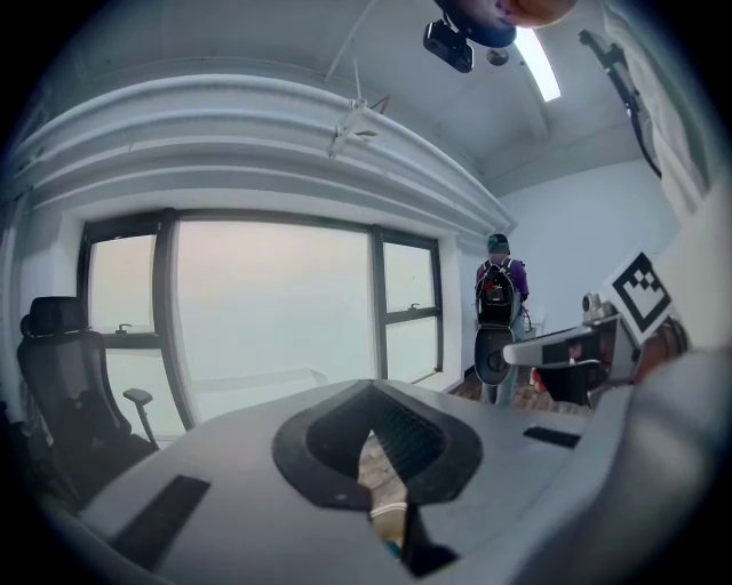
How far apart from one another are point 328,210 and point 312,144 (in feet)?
1.68

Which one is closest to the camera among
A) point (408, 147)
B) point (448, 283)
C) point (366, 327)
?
point (408, 147)

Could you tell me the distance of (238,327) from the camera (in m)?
1.05

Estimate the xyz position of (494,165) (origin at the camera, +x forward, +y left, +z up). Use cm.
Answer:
(205.7, -208.1, 210.6)

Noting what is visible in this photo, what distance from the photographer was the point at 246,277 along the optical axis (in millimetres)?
1098

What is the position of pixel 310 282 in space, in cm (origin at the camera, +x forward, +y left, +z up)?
(134.5, 46.3, 8.0)

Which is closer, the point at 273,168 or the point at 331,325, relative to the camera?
the point at 273,168

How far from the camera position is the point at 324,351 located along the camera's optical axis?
1375 millimetres

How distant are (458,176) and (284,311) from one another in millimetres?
1703

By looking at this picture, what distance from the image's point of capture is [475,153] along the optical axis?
2.02 metres

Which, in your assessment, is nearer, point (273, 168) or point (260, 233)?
point (273, 168)

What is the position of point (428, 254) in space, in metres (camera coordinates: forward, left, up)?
(2.025, -0.741, 0.475)

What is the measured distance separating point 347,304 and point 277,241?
2.546ft

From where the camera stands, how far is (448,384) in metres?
1.71

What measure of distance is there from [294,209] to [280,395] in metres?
1.46

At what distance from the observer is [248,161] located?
799 mm

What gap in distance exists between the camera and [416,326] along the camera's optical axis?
1907mm

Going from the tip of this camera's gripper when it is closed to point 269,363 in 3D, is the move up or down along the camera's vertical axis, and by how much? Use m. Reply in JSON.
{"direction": "down", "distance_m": 0.489}

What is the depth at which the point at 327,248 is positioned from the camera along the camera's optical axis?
4.690ft

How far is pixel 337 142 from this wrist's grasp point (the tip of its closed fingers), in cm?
114.8

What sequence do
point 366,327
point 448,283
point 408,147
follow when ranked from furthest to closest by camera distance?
point 448,283, point 366,327, point 408,147

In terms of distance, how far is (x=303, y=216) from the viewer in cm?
127.8

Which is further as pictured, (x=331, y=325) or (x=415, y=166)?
(x=331, y=325)

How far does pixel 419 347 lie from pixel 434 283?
2.597 feet

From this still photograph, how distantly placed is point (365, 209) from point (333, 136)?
58.4 centimetres

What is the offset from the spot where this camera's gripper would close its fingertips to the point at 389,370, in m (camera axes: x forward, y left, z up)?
(1.578, -0.214, -0.759)

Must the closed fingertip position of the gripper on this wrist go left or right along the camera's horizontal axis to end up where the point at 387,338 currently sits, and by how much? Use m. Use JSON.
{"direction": "right", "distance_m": 0.183}
